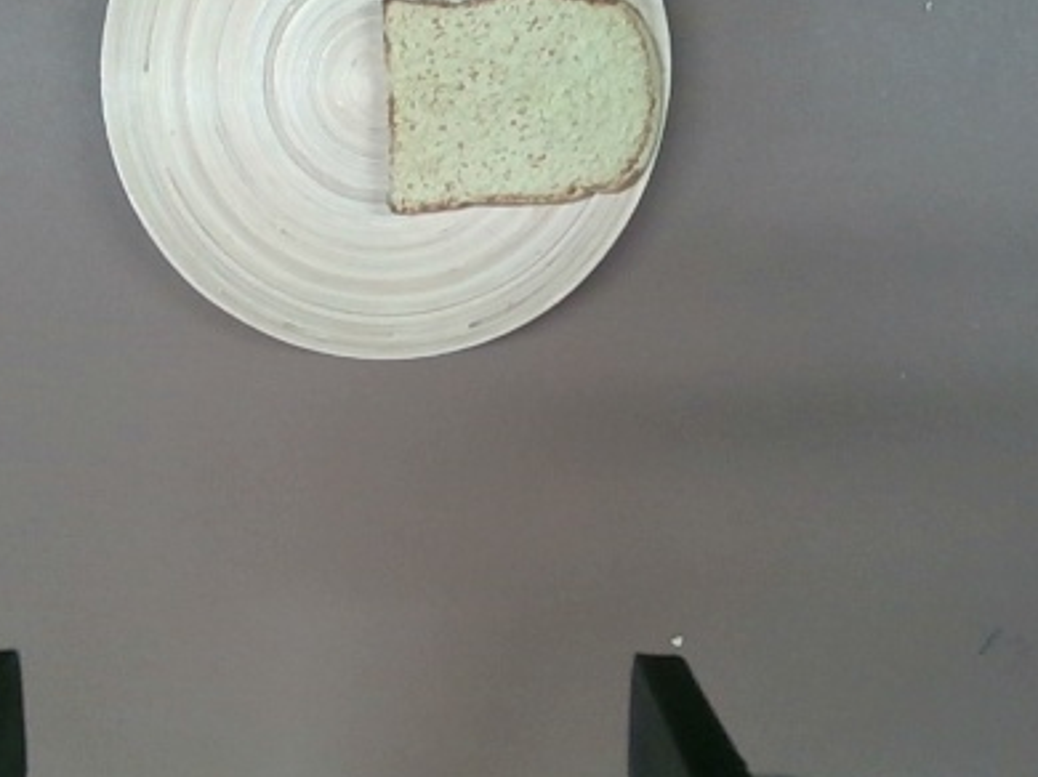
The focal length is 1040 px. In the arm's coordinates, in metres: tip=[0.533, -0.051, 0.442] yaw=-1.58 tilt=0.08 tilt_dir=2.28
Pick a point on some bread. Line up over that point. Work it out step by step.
Bread: pixel (517, 102)
Where the gripper would land: (420, 328)
Offset right in the picture ≈ 0.055 m
Offset up in the picture ≈ 0.124 m
Picture right, in the arm's axes = (cos(yaw), sin(yaw)) = (cos(-1.58), sin(-1.58)) = (-0.009, -1.000)
Picture up, in the arm's axes = (-sin(yaw), cos(yaw)) = (1.000, -0.009)
Move = offset right * picture right + offset up * picture up = 0.055 * (-0.009, -1.000) + 0.124 * (1.000, -0.009) = (0.124, -0.056) m
New position = tip + move = (0.533, -0.051) + (0.124, -0.056) = (0.657, -0.107) m
Distance to move = sqrt(0.124^2 + (-0.056)^2) = 0.136 m
Already lined up (within 0.02 m)? 0.136 >= 0.02, so no
